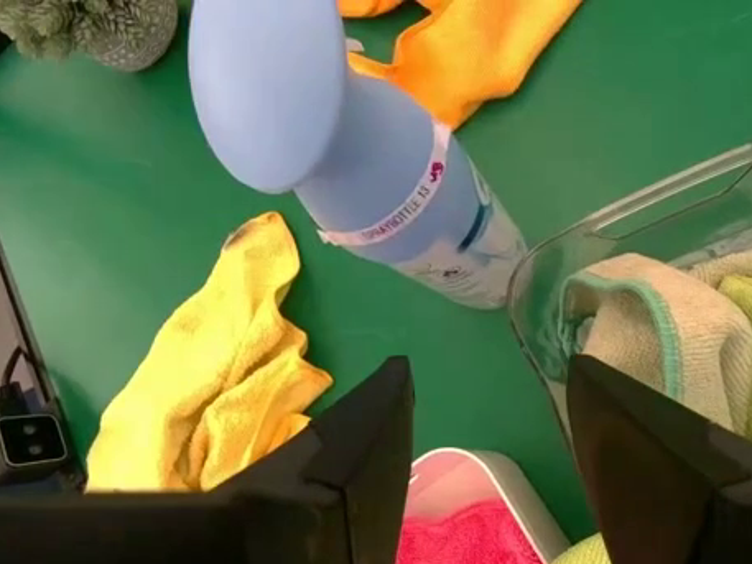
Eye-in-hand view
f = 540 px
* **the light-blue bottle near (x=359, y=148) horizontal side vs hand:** Left.
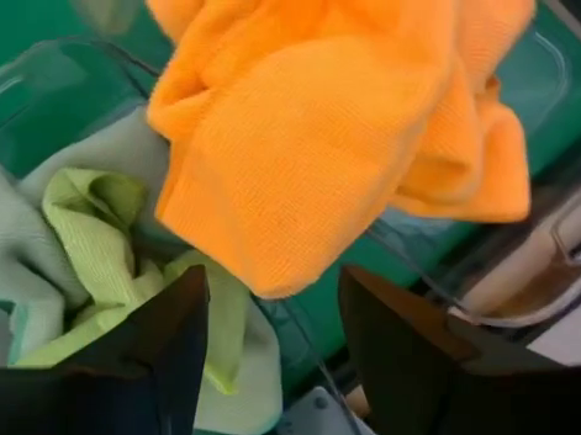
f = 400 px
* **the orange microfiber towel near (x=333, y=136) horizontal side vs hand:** Right.
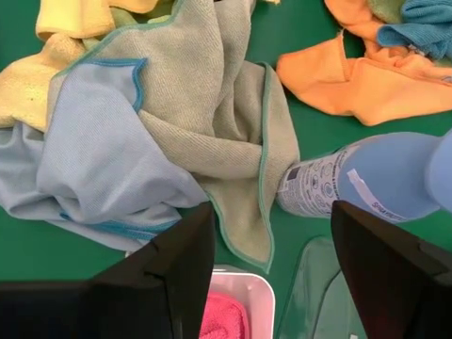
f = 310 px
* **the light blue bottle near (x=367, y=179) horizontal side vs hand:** Right.
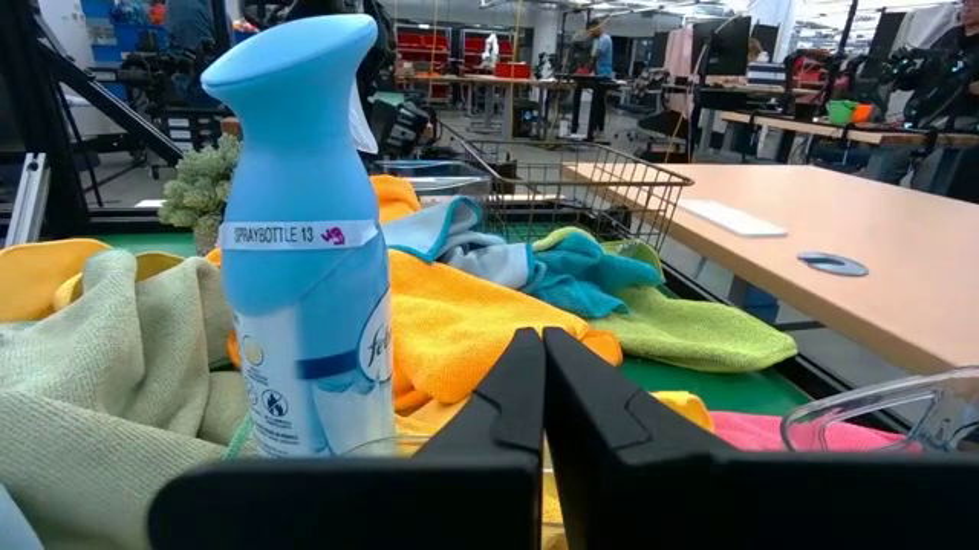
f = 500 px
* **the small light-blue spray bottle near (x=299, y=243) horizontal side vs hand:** Left.
